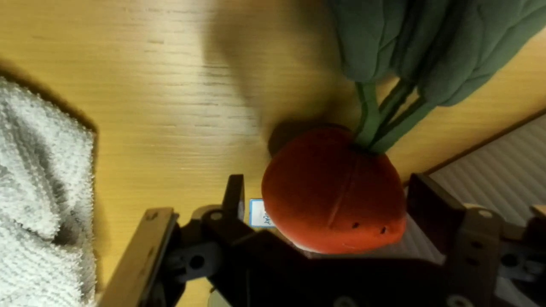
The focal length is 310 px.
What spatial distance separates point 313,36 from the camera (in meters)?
0.16

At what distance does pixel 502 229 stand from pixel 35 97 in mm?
218

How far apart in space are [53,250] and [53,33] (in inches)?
4.88

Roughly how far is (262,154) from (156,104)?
0.07 metres

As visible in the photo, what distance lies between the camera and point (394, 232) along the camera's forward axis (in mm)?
148

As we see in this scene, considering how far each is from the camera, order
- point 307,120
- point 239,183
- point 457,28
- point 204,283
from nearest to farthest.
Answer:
point 457,28, point 239,183, point 307,120, point 204,283

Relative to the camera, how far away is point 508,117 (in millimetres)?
194

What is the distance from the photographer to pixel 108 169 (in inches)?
8.14

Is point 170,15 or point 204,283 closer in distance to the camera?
point 170,15

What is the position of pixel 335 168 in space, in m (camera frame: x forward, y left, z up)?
(0.149, -0.030, -0.007)

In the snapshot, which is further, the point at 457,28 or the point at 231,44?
the point at 231,44

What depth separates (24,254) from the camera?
7.11 inches

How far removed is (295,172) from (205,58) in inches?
2.99

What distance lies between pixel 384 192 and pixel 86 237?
20.4cm

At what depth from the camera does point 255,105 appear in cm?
18.3

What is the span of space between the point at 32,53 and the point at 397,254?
231 mm

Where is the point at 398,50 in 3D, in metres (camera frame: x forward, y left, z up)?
(0.129, -0.052, 0.043)

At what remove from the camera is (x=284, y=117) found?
0.623 ft

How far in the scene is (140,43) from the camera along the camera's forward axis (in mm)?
156

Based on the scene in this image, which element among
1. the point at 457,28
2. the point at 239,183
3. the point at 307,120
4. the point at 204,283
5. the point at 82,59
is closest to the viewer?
the point at 457,28

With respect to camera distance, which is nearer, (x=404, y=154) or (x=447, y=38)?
(x=447, y=38)

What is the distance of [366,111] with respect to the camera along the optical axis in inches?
5.68

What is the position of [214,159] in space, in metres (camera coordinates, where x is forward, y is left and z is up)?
(0.208, 0.039, -0.004)
